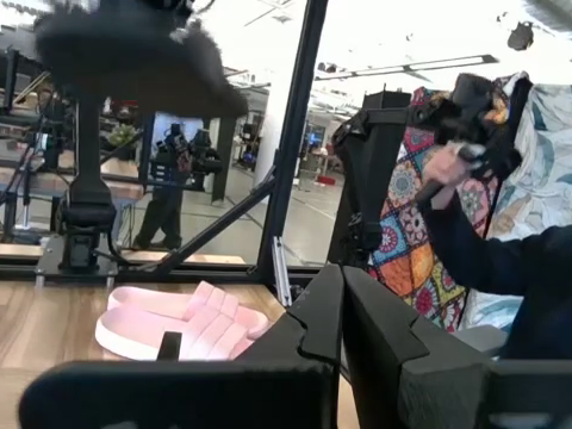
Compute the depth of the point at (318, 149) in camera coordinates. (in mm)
Approximately 4677 mm.
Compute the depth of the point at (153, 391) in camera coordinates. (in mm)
Approximately 35 mm.
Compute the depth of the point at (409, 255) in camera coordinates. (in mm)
Approximately 2768 mm.
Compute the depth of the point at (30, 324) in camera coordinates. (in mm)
Approximately 549 mm.
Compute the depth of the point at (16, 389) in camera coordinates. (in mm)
Approximately 428 mm.
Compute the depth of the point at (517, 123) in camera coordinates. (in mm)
Approximately 2014 mm.
